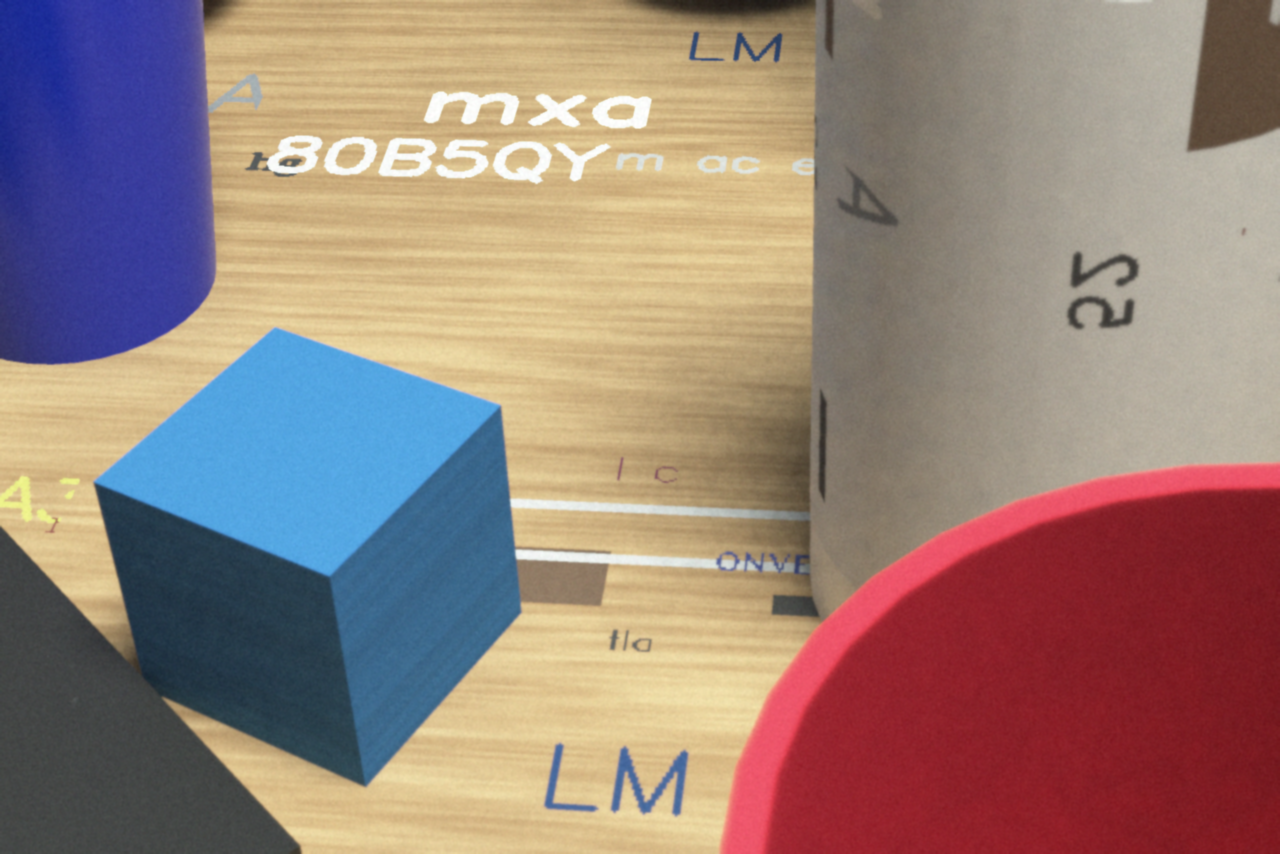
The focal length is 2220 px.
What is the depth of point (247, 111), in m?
0.45
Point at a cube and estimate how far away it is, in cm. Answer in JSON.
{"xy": [315, 550], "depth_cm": 28.3}
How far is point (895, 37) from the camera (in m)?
0.25
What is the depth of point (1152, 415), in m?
0.27
